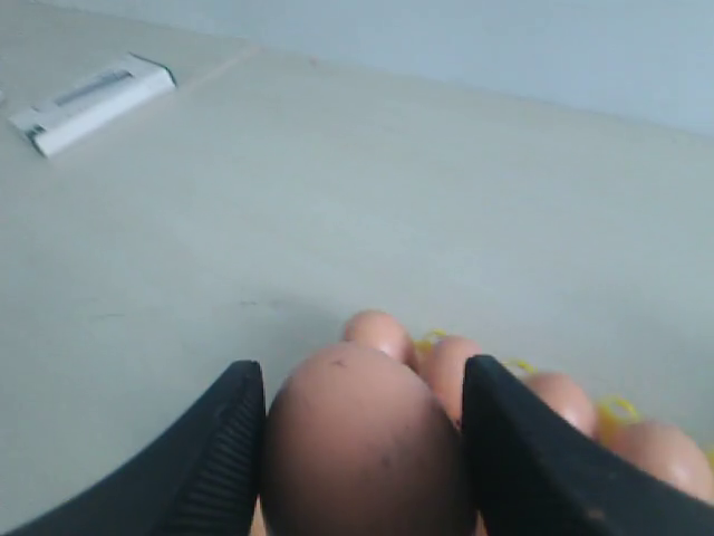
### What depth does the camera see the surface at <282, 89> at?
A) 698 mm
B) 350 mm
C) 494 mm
A)

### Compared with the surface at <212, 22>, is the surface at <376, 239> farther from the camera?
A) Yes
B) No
B)

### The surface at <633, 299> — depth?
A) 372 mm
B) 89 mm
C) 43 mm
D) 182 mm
A)

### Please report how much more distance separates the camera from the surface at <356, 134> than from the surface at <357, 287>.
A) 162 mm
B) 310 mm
A)

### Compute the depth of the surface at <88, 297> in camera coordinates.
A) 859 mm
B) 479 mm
B)

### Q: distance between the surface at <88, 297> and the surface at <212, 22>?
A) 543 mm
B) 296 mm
A)

